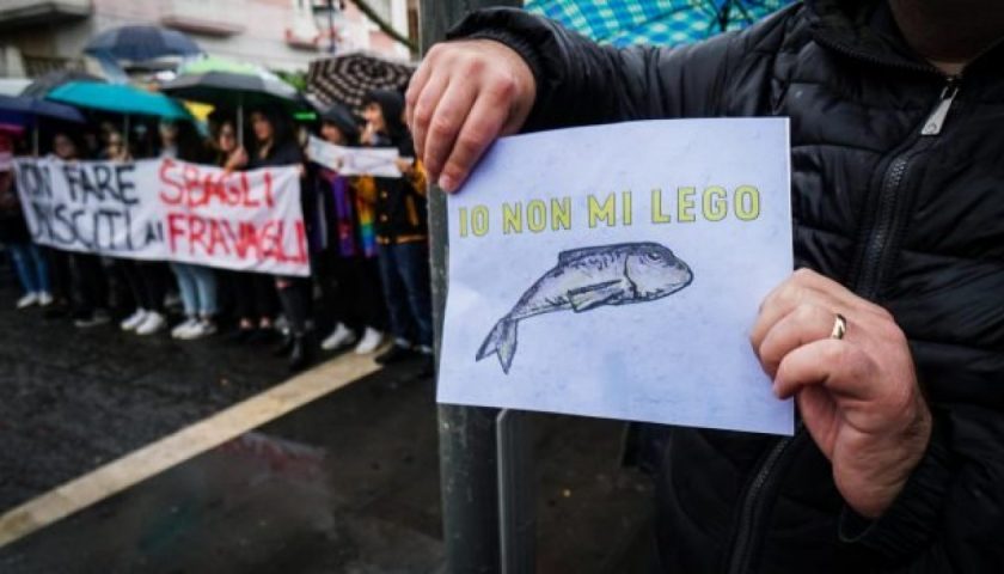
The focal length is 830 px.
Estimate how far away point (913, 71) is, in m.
1.484
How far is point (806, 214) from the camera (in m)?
1.549
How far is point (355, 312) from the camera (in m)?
4.581
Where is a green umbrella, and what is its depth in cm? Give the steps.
Location: (118, 99)
Edge pixels: (49, 92), (190, 114)
Span in pixels = sqrt((190 - 49)^2 + (114 - 92)^2) = 143 px
True span: about 80.8 cm
Distance from the camera = focal length * true span / span in pixels = 830 * 80.8 / 143 = 469.0 cm
